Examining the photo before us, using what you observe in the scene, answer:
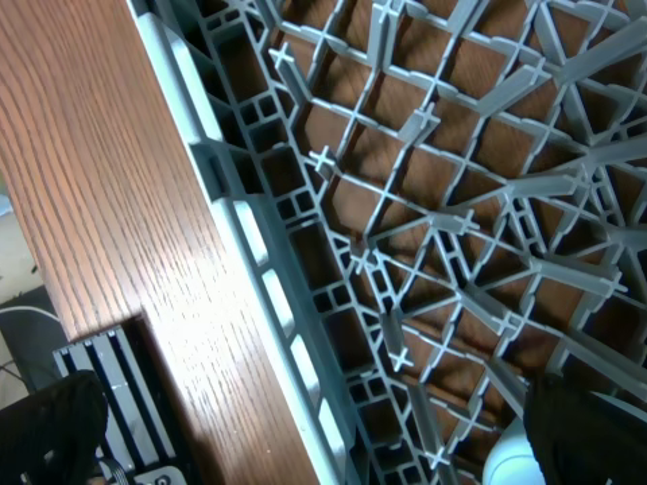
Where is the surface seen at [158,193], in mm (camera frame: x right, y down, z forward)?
(-122, -36, 320)

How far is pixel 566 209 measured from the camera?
0.281 meters

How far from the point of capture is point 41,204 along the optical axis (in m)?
0.328

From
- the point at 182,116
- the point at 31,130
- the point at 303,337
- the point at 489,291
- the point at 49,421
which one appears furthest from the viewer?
the point at 31,130

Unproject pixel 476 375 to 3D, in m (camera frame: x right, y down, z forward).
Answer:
(0.105, 0.091, 0.303)

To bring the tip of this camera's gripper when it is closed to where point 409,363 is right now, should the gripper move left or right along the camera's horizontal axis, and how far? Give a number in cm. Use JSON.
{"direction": "right", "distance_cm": 6.1}

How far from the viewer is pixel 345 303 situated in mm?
300

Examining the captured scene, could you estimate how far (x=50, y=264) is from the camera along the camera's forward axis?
0.331 m

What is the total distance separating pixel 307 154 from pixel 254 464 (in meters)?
0.237

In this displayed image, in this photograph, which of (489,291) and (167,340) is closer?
(489,291)

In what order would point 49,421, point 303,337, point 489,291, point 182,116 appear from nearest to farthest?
point 49,421 < point 182,116 < point 303,337 < point 489,291

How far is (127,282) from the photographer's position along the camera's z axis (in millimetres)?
327

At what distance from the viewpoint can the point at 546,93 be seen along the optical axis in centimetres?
28.0

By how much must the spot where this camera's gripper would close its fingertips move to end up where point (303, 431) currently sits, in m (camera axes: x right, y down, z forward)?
(-0.006, 0.062, 0.126)

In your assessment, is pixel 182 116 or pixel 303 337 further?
pixel 303 337

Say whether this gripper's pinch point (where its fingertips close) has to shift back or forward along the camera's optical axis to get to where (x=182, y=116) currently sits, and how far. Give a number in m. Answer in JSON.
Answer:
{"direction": "forward", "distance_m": 0.116}

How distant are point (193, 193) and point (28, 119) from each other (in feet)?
0.465

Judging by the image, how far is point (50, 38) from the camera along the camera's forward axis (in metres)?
0.318

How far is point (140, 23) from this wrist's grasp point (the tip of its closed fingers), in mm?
196

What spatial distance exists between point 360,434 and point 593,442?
0.247 m

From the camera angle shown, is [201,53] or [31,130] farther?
[31,130]

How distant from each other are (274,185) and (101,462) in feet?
0.812

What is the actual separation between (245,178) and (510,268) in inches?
7.26

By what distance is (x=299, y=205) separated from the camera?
11.72 inches

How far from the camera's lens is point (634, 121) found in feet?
0.903

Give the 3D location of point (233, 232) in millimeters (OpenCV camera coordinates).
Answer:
(-44, -5, 213)

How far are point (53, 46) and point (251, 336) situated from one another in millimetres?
262
